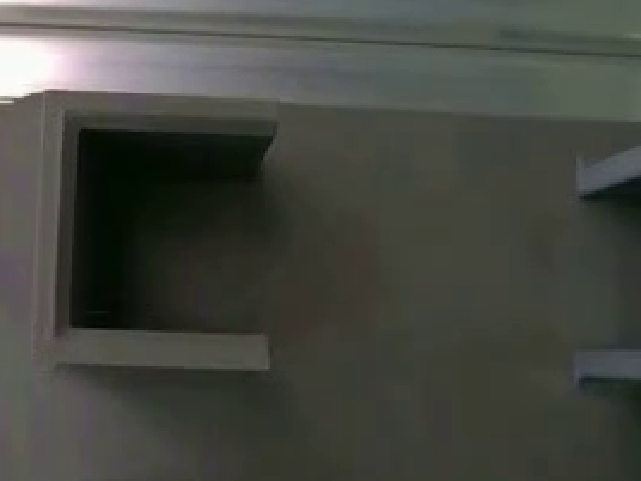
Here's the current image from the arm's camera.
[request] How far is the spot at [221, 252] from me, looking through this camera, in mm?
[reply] 170 mm
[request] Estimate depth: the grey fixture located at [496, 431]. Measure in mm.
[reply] 176 mm
